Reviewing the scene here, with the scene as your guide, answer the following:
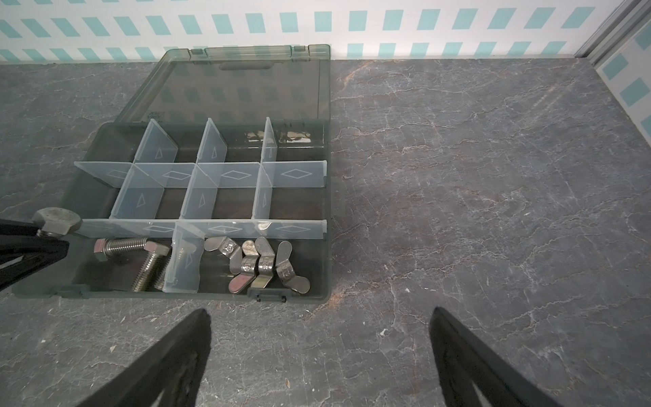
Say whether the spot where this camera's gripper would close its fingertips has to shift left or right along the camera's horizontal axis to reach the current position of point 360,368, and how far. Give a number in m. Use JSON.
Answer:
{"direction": "right", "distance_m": 0.039}

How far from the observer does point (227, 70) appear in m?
0.409

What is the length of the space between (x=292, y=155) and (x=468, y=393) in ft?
0.923

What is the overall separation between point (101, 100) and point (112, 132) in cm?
15.1

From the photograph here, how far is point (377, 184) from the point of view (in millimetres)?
298

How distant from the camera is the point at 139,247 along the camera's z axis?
0.257 m

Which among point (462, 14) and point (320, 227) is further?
point (462, 14)

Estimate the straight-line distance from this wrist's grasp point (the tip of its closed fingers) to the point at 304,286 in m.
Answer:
0.150

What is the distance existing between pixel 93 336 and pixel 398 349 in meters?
0.311

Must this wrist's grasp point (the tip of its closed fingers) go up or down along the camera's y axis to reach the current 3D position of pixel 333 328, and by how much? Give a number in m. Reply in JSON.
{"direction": "down", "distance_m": 0.076}

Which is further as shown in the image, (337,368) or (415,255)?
(415,255)

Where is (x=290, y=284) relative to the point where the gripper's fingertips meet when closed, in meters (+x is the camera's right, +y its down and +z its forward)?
(-0.030, 0.036, 0.142)

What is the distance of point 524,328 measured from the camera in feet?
0.733

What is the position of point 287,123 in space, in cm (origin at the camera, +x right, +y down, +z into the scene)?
(-4.1, -8.4, 28.8)

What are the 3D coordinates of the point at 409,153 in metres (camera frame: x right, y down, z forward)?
(0.125, -0.054, 0.317)

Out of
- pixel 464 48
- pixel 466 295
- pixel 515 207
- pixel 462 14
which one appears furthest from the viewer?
pixel 464 48

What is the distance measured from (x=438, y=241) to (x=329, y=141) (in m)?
0.168

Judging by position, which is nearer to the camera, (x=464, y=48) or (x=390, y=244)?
(x=390, y=244)

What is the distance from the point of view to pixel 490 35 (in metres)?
0.406

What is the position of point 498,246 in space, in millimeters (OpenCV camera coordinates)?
(202, 55, 258)

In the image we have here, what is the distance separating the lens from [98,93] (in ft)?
1.308

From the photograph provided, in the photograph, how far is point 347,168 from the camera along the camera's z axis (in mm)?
310

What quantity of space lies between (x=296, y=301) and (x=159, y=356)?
0.140m

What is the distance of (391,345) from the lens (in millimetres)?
222

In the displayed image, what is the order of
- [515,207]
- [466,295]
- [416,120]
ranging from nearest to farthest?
[466,295] → [515,207] → [416,120]

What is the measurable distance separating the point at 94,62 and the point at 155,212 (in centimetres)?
37.4

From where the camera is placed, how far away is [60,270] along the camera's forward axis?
10.20 inches
